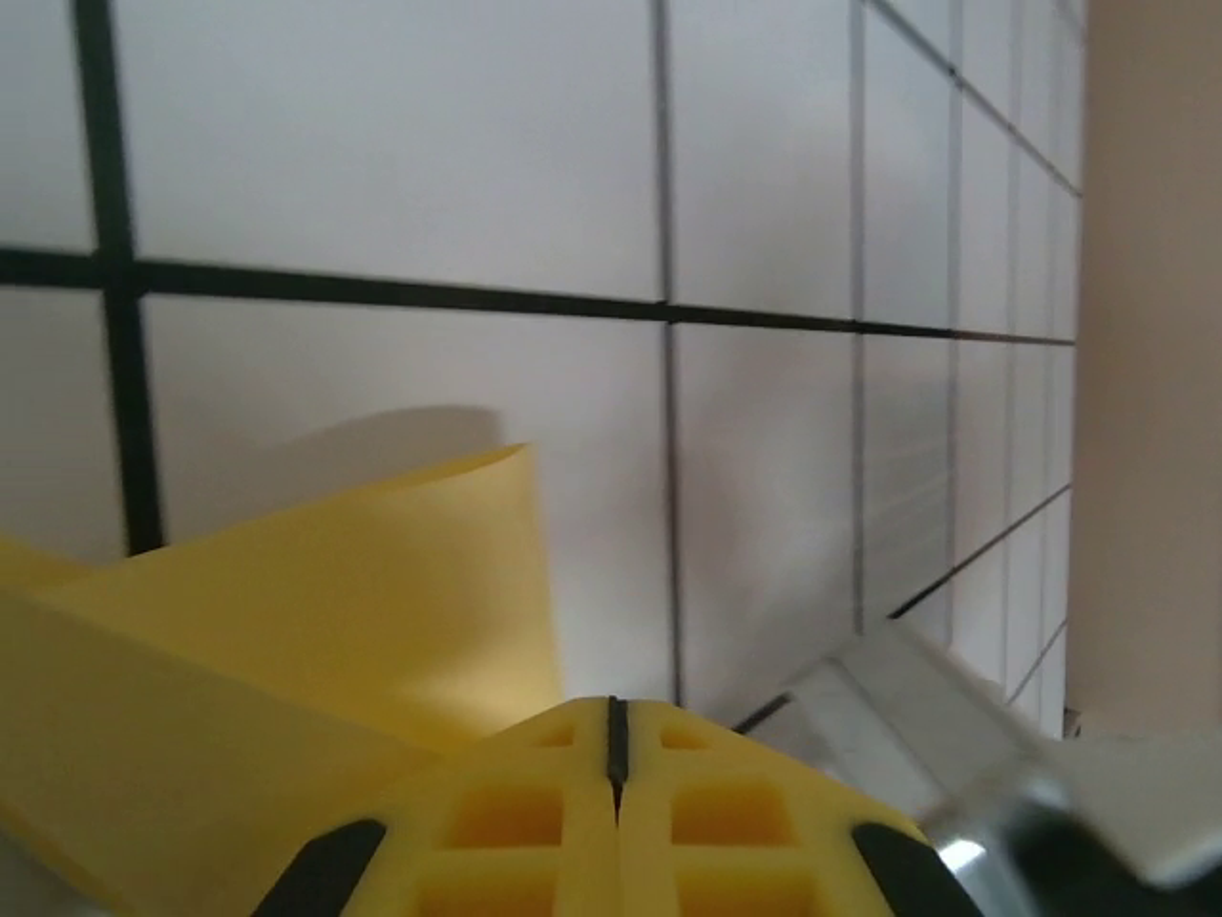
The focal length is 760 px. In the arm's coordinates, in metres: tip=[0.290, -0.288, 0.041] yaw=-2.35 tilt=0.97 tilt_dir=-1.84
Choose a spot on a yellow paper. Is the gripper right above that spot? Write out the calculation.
Yellow paper: pixel (384, 606)
Going straight down, the gripper lands at: (455, 686)
Gap right in the picture ≈ -0.012 m
Gap up in the picture ≈ 0.015 m
Picture right, in the arm's axes = (cos(yaw), sin(yaw)) = (cos(-2.35), sin(-2.35)) = (-0.703, -0.711)
Picture up, in the arm's axes = (-sin(yaw), cos(yaw)) = (0.711, -0.703)
Move = gap right × picture right + gap up × picture up = -0.012 × (-0.703, -0.711) + 0.015 × (0.711, -0.703) = (0.019, -0.002) m
Goal = tip + move = (0.290, -0.288) + (0.019, -0.002) = (0.309, -0.290) m
Length of the move = √(0.019² + (-0.002)²) = 0.019 m
Lined up (within 0.02 m)? 0.019 < 0.02, so yes
